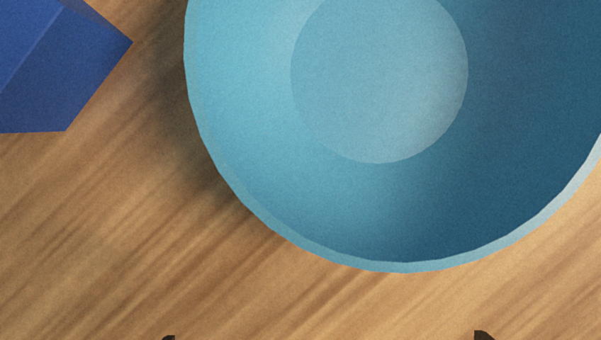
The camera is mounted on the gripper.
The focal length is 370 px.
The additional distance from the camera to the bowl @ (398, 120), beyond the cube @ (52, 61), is 0.029 m.
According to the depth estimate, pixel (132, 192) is 0.134 m from the camera.
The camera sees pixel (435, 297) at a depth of 0.141 m.
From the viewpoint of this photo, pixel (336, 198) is 0.121 m away.
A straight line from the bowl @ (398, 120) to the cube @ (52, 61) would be 0.105 m long.
